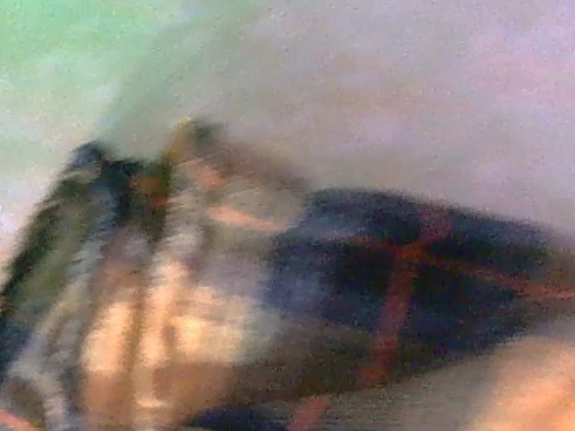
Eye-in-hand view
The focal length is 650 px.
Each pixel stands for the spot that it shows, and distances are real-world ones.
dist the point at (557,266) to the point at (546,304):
0.7 in
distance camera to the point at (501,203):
8.4 in
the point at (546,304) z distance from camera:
7.3 in
